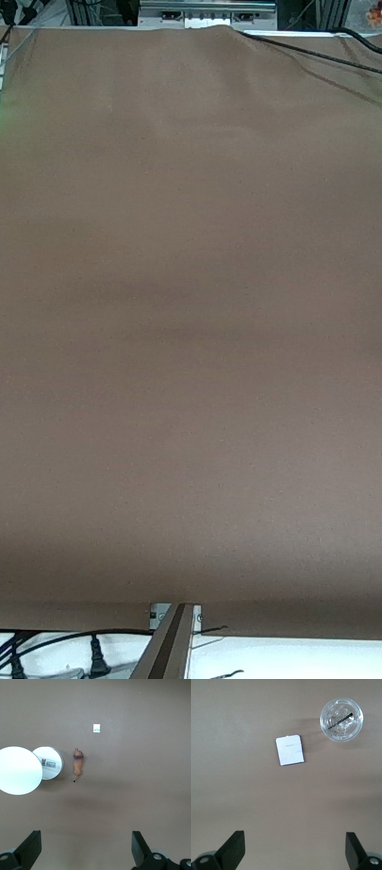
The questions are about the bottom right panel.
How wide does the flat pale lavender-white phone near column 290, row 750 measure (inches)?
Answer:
3.0 inches
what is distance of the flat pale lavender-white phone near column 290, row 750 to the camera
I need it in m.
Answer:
0.533 metres
